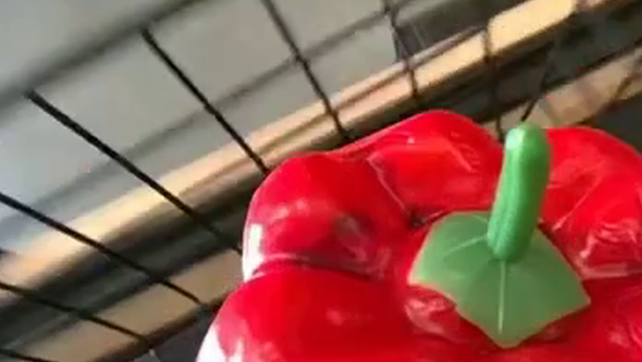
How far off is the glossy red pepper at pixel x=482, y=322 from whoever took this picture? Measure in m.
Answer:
~0.068 m
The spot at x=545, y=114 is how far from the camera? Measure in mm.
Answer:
~237 mm
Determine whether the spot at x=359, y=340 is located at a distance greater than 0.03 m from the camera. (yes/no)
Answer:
Yes
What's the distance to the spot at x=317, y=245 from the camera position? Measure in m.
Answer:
~0.078 m
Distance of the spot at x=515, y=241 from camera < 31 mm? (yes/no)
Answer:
No
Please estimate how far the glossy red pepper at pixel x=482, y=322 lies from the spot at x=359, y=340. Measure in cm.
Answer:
~1.5 cm
